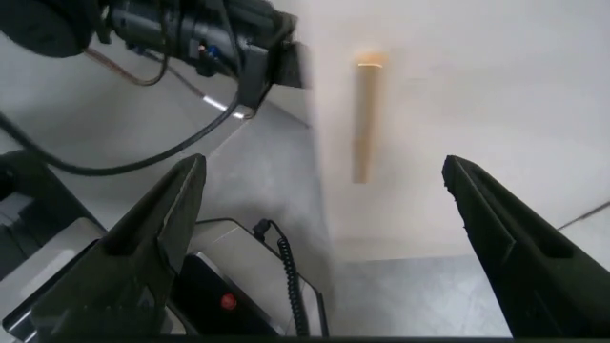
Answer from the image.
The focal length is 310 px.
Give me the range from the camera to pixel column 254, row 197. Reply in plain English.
The distance from the camera to pixel column 254, row 197 is 92.4 cm.

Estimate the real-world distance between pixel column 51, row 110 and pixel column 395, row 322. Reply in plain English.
The estimated distance from pixel column 395, row 322 to pixel column 51, row 110 is 85.5 cm.

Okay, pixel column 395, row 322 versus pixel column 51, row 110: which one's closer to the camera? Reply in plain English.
Of pixel column 395, row 322 and pixel column 51, row 110, the lower depth value goes to pixel column 51, row 110.

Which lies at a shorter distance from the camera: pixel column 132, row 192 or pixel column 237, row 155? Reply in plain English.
Of the two, pixel column 132, row 192 and pixel column 237, row 155, the one nearest the camera is pixel column 132, row 192.

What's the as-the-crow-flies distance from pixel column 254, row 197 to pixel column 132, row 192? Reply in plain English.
The distance from pixel column 254, row 197 to pixel column 132, row 192 is 33.5 cm.

